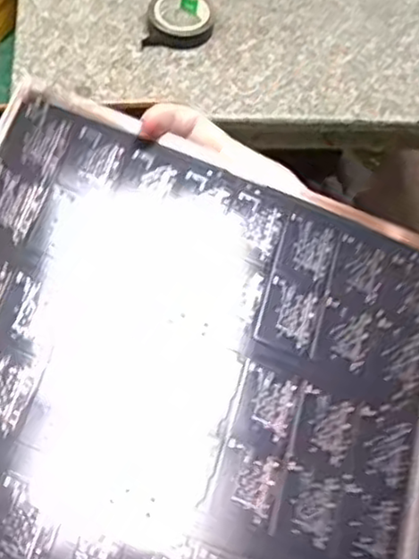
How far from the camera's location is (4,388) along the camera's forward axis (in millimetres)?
276

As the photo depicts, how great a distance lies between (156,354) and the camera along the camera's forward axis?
1.003 feet

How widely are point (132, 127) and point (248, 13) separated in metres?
0.382

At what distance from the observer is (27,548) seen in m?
0.252

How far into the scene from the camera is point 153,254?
0.324 m

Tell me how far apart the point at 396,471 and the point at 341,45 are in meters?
0.472

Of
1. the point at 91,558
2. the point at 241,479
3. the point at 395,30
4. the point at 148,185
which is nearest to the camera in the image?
the point at 91,558

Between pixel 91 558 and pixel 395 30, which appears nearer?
pixel 91 558

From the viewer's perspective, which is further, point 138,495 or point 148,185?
point 148,185

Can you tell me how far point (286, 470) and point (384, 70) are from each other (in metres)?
0.475

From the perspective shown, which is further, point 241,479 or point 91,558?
point 241,479

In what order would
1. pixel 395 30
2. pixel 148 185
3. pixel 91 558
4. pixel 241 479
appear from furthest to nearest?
pixel 395 30 > pixel 148 185 > pixel 241 479 > pixel 91 558

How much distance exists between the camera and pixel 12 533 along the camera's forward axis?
9.97 inches

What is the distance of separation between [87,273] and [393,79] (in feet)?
1.483

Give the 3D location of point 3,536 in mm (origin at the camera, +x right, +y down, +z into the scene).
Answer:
(-83, 104, 252)

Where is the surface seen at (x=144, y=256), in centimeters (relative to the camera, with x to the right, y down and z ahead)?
(-3.3, -1.0, 32.3)

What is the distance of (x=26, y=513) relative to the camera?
0.258 metres

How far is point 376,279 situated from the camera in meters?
0.358

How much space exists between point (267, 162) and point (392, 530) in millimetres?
196

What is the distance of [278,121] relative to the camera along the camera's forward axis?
2.046 ft

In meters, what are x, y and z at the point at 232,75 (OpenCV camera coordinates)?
(0.017, -0.184, 0.637)

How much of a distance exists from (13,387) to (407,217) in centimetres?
96.5

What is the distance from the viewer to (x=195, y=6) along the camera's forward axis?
0.654m
